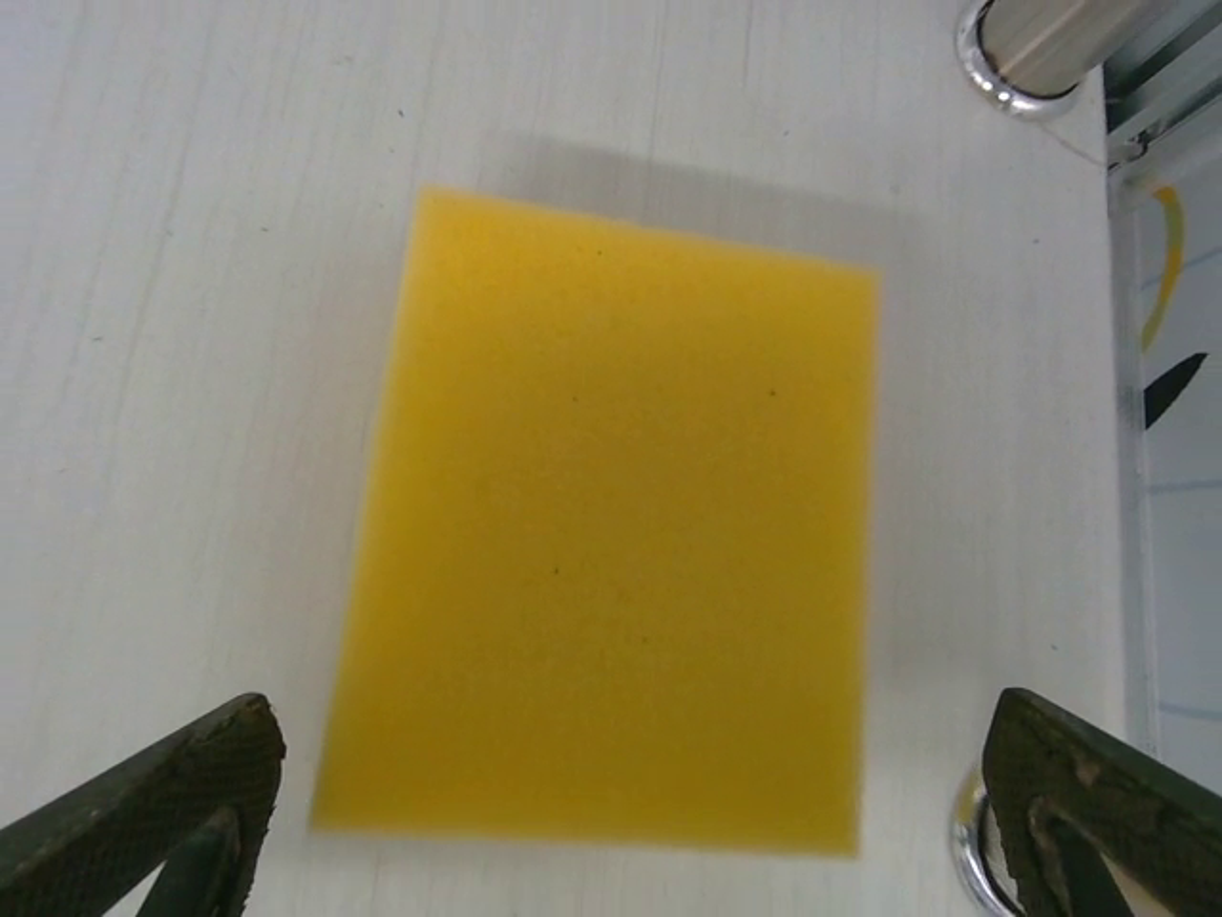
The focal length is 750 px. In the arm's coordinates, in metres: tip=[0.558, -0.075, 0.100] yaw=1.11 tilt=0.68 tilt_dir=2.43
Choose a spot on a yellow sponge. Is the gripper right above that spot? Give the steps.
Yellow sponge: pixel (611, 526)
Where the gripper would land: (627, 728)
Error right in the picture: about -0.003 m
Error up in the picture: about 0.026 m
Picture right, in the arm's axes = (cos(yaw), sin(yaw)) = (cos(1.11), sin(1.11)) = (0.445, 0.896)
Picture up, in the arm's axes = (-sin(yaw), cos(yaw)) = (-0.896, 0.445)
Move = error right * picture right + error up * picture up = -0.003 * (0.445, 0.896) + 0.026 * (-0.896, 0.445) = (-0.025, 0.009) m
New position = tip + move = (0.558, -0.075) + (-0.025, 0.009) = (0.533, -0.066) m
Distance to move = sqrt((-0.025)^2 + 0.009^2) = 0.027 m
Lined up (within 0.02 m)? 0.027 >= 0.02, so no
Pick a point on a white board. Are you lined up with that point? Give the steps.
White board: pixel (191, 287)
Where the gripper would land: (627, 728)
Error right in the picture: about -0.069 m
Error up in the picture: about 0.067 m
Picture right, in the arm's axes = (cos(yaw), sin(yaw)) = (cos(1.11), sin(1.11)) = (0.445, 0.896)
Picture up, in the arm's axes = (-sin(yaw), cos(yaw)) = (-0.896, 0.445)
Move = error right * picture right + error up * picture up = -0.069 * (0.445, 0.896) + 0.067 * (-0.896, 0.445) = (-0.091, -0.032) m
New position = tip + move = (0.558, -0.075) + (-0.091, -0.032) = (0.467, -0.107) m
Distance to move = sqrt((-0.091)^2 + (-0.032)^2) = 0.096 m
Lined up (within 0.02 m)? 0.096 >= 0.02, so no
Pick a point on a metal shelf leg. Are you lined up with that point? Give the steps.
Metal shelf leg: pixel (1041, 48)
Where the gripper would land: (627, 728)
Error right in the picture: about 0.088 m
Error up in the picture: about 0.127 m
Picture right, in the arm's axes = (cos(yaw), sin(yaw)) = (cos(1.11), sin(1.11)) = (0.445, 0.896)
Picture up, in the arm's axes = (-sin(yaw), cos(yaw)) = (-0.896, 0.445)
Move = error right * picture right + error up * picture up = 0.088 * (0.445, 0.896) + 0.127 * (-0.896, 0.445) = (-0.075, 0.135) m
New position = tip + move = (0.558, -0.075) + (-0.075, 0.135) = (0.483, 0.060) m
Distance to move = sqrt((-0.075)^2 + 0.135^2) = 0.154 m
Lined up (within 0.02 m)? 0.154 >= 0.02, so no
